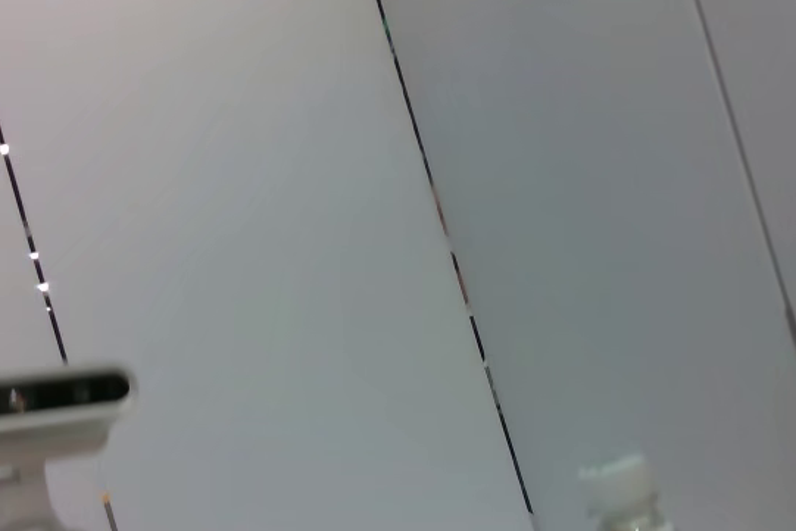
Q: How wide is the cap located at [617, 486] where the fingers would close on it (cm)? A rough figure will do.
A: 2 cm.
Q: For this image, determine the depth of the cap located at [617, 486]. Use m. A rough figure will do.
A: 0.39 m.
